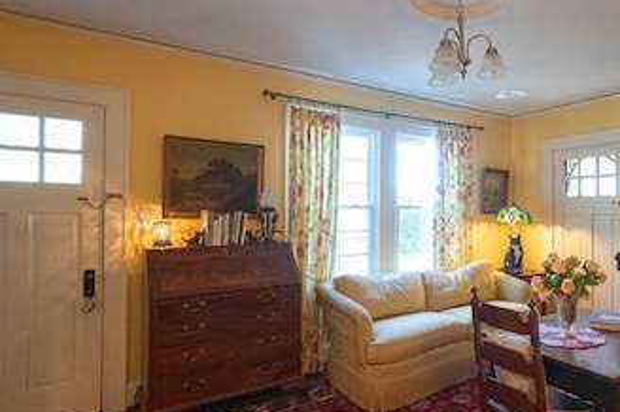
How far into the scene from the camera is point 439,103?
437 cm

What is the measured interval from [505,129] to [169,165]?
3.66 m

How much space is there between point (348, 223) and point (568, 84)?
243 cm

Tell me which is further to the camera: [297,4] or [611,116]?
[611,116]

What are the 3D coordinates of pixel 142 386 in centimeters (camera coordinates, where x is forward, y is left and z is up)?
(338, 102, -121)

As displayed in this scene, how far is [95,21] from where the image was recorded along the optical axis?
3183mm

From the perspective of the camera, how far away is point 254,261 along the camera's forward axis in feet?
11.0

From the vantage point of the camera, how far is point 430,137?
433 cm

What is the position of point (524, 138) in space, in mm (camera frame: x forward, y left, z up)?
(4686, -2633, 817)

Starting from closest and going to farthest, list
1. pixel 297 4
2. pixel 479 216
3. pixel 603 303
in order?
pixel 297 4 < pixel 603 303 < pixel 479 216

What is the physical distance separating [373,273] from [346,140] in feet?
4.18

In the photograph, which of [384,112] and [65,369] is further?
[384,112]

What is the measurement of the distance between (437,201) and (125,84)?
2.82 metres

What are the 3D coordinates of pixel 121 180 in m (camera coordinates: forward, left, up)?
(3.41, 1.18, 0.19)

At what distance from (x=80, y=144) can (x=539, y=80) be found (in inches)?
139

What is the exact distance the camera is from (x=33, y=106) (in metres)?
3.24

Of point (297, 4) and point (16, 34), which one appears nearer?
point (297, 4)

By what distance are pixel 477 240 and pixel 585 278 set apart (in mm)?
2692

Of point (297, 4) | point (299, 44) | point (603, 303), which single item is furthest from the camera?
point (603, 303)

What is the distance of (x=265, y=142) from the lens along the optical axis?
148 inches

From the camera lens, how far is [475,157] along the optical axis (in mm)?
4597

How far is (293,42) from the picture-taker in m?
3.14

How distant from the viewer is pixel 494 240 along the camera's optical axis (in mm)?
4679
